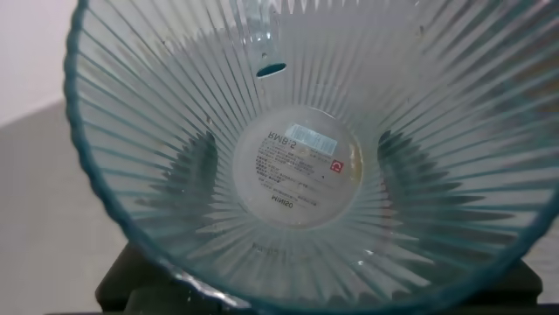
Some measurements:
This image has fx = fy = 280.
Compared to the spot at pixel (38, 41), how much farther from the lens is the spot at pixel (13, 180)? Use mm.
179 mm
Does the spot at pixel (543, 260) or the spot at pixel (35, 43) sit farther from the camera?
The spot at pixel (35, 43)
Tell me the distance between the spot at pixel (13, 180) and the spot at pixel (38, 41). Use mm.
384 mm
